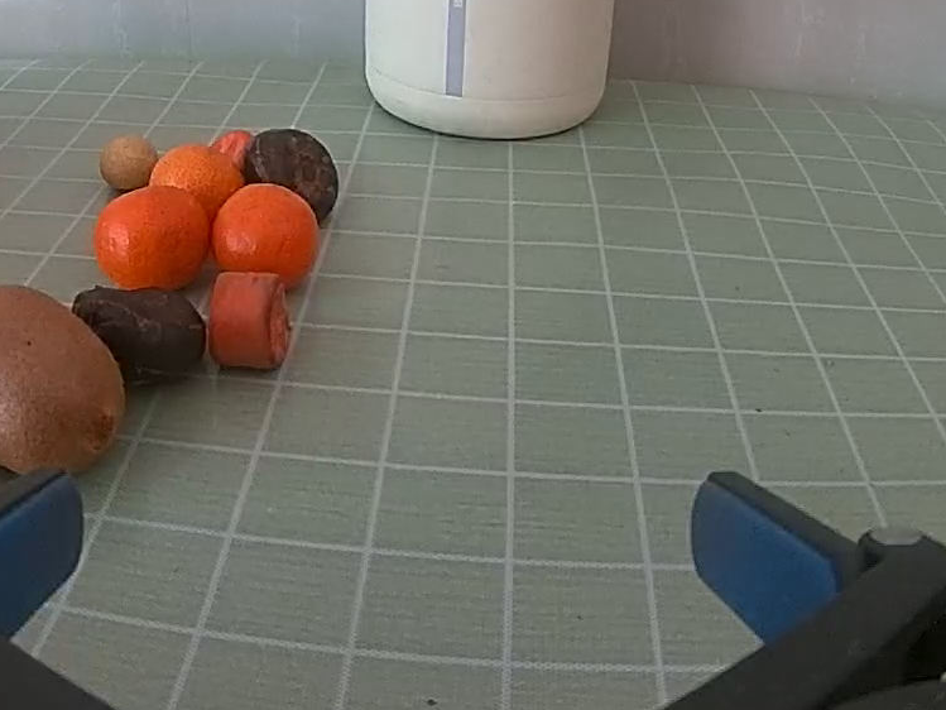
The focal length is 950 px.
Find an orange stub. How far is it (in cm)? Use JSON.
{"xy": [248, 320], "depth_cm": 28.8}
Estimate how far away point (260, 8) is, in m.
0.580
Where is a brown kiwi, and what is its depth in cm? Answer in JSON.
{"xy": [28, 379], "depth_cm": 23.7}
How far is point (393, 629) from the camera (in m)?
0.215
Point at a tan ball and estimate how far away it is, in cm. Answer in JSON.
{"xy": [126, 161], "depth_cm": 40.3}
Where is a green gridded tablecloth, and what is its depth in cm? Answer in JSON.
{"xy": [791, 306], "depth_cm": 33.9}
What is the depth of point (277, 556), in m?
0.235
